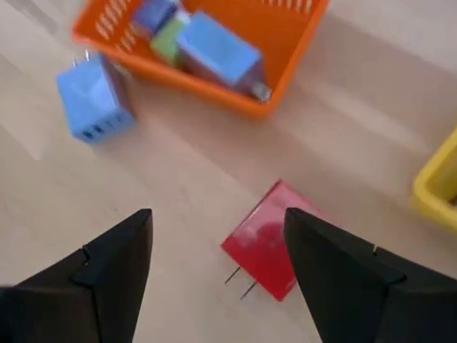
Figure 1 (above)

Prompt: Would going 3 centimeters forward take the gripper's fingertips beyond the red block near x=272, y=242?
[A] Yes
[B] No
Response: B

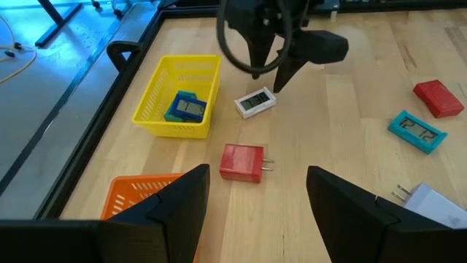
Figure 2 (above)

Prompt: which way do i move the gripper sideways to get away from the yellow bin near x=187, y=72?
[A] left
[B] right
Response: B

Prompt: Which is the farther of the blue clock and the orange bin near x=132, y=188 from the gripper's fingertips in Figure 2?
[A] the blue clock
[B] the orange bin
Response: A

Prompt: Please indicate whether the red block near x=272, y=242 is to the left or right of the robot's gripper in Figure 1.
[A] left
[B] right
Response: B

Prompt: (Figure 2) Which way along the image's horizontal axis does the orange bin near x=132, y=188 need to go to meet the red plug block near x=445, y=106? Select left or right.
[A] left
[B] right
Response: B

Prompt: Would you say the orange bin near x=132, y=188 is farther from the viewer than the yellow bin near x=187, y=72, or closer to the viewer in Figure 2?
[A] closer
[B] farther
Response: A

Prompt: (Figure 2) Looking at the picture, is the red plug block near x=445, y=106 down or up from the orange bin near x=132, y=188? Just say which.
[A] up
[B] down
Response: A

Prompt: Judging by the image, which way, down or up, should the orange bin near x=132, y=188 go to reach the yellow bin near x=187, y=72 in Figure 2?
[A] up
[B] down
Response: A

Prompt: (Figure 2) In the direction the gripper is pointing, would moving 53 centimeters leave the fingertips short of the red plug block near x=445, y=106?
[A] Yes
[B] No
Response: B

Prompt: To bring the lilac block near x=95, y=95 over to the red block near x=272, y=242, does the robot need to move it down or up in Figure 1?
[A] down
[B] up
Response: A

